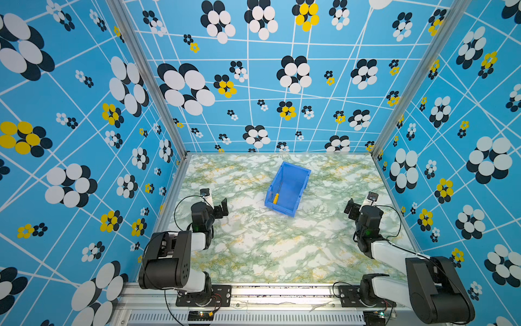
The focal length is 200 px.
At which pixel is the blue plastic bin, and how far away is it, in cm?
(290, 181), 108.4 cm
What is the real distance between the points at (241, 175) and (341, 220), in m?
0.568
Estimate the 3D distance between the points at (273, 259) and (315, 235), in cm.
21.5
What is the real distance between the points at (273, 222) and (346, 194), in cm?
41.7
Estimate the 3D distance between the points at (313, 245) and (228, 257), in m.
0.368
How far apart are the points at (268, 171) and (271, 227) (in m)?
0.342
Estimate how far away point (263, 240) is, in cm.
89.0
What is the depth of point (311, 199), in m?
1.023
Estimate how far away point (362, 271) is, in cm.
80.2
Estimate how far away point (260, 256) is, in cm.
84.6
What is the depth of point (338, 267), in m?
0.816
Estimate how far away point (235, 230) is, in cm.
91.9
